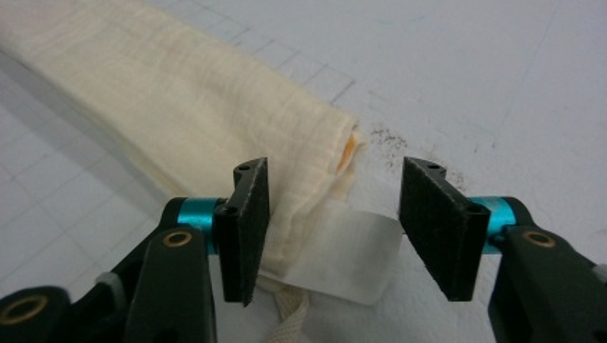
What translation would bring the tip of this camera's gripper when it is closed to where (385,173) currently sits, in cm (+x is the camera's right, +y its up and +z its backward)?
(2.7, 0.5, -2.3)

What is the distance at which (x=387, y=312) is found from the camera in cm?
10.4

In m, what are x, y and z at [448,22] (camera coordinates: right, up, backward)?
(0.098, 0.100, -0.208)

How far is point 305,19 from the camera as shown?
204 millimetres

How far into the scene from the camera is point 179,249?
63 mm

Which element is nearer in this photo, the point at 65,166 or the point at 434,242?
the point at 434,242

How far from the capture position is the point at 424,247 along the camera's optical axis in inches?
3.30

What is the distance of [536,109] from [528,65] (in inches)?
1.56

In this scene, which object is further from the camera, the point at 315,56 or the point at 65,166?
the point at 315,56

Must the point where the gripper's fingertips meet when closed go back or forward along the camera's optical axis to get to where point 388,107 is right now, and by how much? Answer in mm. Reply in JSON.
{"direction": "forward", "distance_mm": 47}

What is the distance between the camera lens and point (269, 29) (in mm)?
195

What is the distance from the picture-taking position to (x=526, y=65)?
185mm

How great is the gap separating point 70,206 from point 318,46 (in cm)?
14.9

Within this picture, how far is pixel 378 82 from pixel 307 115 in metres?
0.07

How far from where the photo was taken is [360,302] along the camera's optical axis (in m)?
0.10

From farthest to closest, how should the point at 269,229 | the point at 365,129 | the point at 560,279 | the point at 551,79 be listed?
1. the point at 551,79
2. the point at 365,129
3. the point at 269,229
4. the point at 560,279

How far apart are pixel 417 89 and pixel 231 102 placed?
0.10m

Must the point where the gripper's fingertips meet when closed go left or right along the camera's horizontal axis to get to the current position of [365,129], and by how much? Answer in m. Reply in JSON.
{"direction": "right", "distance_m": 0.021}

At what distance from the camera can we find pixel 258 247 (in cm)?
8.3

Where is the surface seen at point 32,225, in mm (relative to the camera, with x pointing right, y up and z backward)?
(-102, -20, -116)

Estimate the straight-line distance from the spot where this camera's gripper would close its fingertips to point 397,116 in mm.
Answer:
67

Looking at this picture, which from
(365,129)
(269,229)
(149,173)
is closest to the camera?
(269,229)

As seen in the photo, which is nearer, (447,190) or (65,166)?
(447,190)

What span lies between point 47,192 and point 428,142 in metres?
0.17

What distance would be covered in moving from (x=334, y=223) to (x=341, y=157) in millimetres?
24

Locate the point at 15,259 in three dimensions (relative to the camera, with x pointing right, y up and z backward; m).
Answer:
(-0.101, -0.031, -0.109)

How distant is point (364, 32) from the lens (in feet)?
0.65
